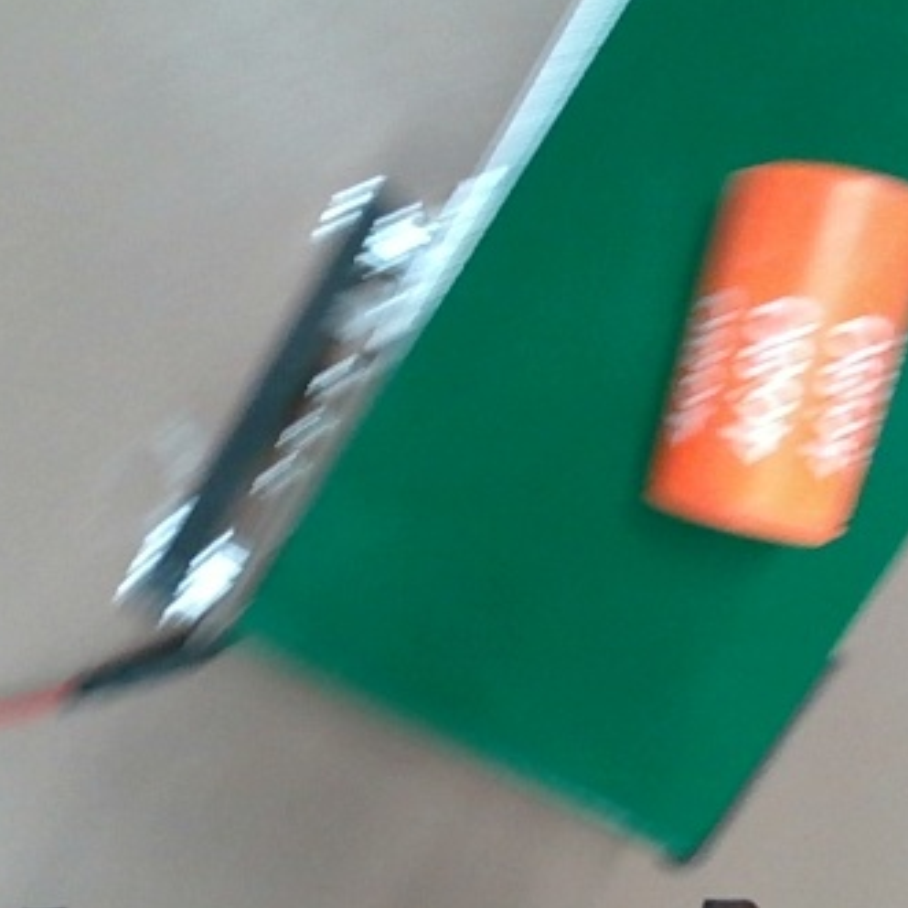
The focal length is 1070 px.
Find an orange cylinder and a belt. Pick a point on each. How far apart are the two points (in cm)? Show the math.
Orange cylinder: at (796, 352), depth ≈ 24.9 cm
Belt: at (673, 571), depth ≈ 28.3 cm
Difference across the image ≈ 5.7 cm
Depth difference = 28.3 - 24.9 = 3.4 cm
Straight-line distance = √(difference across the image² + depth difference²) = √(5.7² + 3.4²) = 6.6 cm
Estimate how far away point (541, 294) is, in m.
0.26
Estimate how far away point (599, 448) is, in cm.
27.4
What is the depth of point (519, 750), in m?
0.29
